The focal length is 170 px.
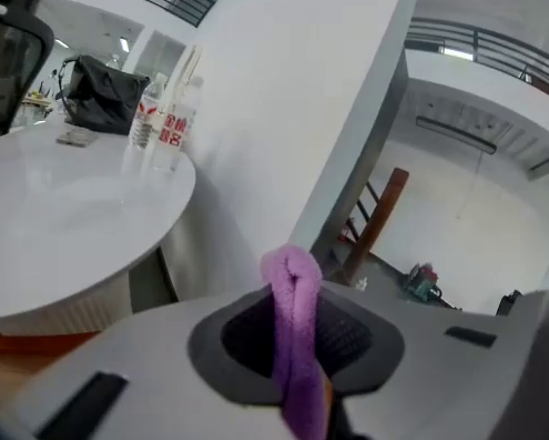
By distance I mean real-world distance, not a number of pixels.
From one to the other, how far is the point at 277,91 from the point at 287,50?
0.466 ft

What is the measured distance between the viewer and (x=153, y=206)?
0.21 meters

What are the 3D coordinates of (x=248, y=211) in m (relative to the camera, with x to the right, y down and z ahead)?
(-0.055, -0.017, 0.357)

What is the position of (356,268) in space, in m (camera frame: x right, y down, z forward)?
(0.812, 0.501, 1.543)

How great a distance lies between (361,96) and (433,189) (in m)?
2.82

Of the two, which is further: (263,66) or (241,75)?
(241,75)

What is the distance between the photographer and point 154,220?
18.1 cm

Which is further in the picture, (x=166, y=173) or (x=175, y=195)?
(x=166, y=173)

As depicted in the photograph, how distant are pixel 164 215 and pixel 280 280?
185 mm

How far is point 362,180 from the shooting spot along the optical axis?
0.36 meters

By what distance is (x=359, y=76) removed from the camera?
0.19 meters

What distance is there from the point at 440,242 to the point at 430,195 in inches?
29.46

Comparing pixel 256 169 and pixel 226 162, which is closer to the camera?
pixel 256 169

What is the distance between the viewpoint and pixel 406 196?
2148 mm

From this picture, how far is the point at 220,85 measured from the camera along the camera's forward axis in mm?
540

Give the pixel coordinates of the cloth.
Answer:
[295, 328]

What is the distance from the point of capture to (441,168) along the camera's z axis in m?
1.75

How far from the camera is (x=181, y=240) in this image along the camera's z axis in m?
0.66
